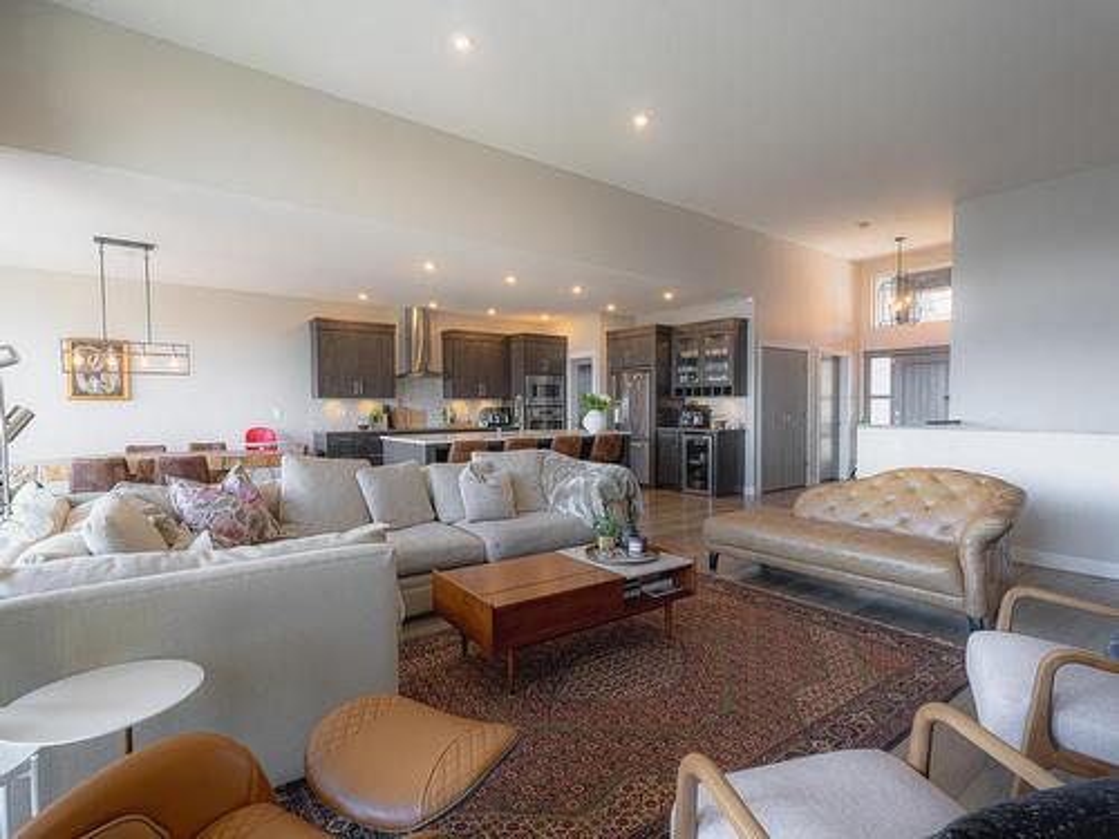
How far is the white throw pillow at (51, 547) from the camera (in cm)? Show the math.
Endpoints: (14, 562), (88, 550)
Physical size ≈ 29.1 cm
Size in the image = √((88 − 14)² + (562 − 550)²) = 75 px
Focal length ≈ 570 px
Distance = focal length × physical size / size in the image = 570 × 29.1 / 75 = 221.2 cm
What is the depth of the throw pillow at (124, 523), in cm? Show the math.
Endpoints: (81, 531), (160, 531)
Physical size ≈ 34.0 cm
Size in the image = 160 − 81 = 79 px
Distance = focal length × physical size / size in the image = 570 × 34.0 / 79 = 245.3 cm
